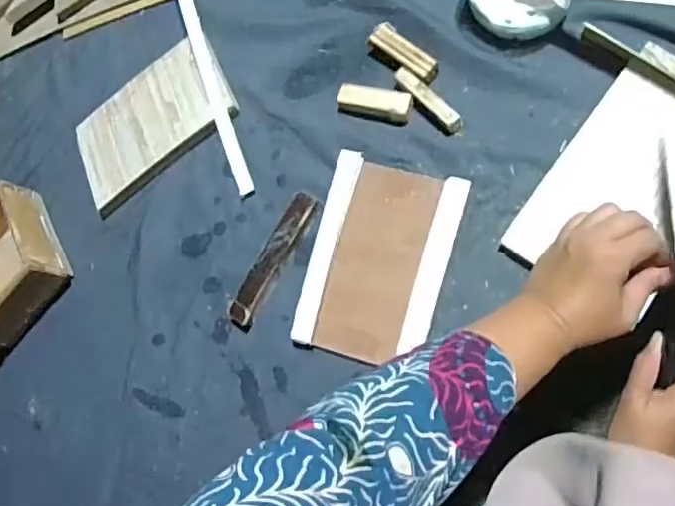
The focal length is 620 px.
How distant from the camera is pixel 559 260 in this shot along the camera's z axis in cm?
38.5

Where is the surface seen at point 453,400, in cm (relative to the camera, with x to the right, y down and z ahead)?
(6.0, 7.8, 31.6)

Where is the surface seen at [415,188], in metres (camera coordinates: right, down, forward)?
(0.059, -0.050, 0.471)

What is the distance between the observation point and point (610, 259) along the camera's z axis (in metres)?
0.371

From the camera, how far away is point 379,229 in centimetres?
47.6

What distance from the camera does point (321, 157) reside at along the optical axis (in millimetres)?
503

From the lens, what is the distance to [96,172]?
570 millimetres

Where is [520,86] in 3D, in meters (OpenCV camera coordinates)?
(0.144, -0.137, 0.471)

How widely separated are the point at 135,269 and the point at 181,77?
0.180 metres

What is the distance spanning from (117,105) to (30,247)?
0.522ft

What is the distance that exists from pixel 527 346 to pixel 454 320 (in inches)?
3.40

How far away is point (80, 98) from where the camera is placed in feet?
1.995

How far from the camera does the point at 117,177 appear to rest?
0.561m

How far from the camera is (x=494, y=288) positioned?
45.2 cm

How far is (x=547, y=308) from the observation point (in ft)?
1.233
